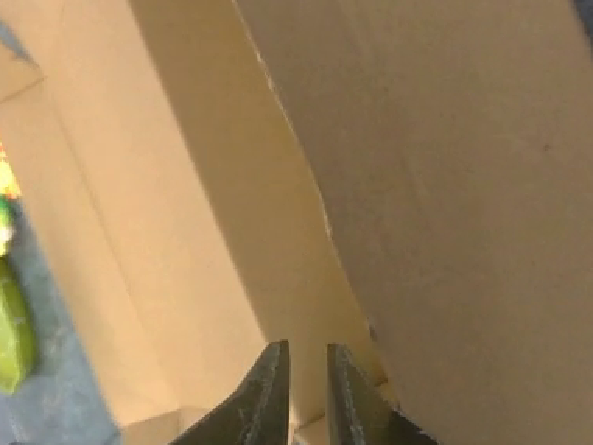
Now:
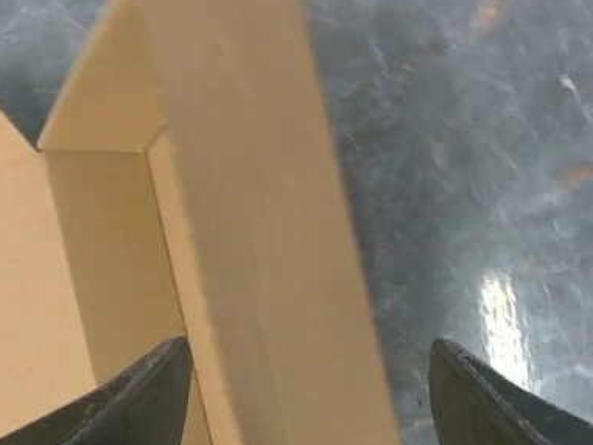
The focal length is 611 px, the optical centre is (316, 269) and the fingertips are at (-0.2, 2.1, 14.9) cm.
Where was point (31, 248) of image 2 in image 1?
[124, 40]
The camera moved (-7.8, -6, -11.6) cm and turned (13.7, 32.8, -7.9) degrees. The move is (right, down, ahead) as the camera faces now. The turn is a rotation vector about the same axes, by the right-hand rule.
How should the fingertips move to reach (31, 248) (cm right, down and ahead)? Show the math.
In image 1: (124, 40)
Lens distortion: small
Corrected for the turn = (124, 40) rotated by (-13.7, -32.8, 7.9) degrees = (-327, 76)
Disparity in x = -327 - 31 = -358 px
Pixels from centre = -327 - 316 = -643 px
Depth = (focal length * move right - pixels from centre * move ahead) / disparity = (611 * (-7.8) - (-643) * (-11.6)) / (-358) = (-4765.8 - 7458.8) / (-358) = -12224.6 / (-358) = 34.1 cm
Right of the camera = (x - centre x) * depth / focal length = (31 - 316) * 34.1 / 611 = -15.9 cm
Down from the camera = (y - centre y) * depth / focal length = (248 - 269) * 34.1 / 611 = -1.2 cm
Offset = (right, down, depth) - fingertips = (-15.9, -1.2, 34.1) - (-0.2, 2.1, 14.9) = (-15.7, -3.3, 19.2) cm
Would the fingertips close on that exact spot? no
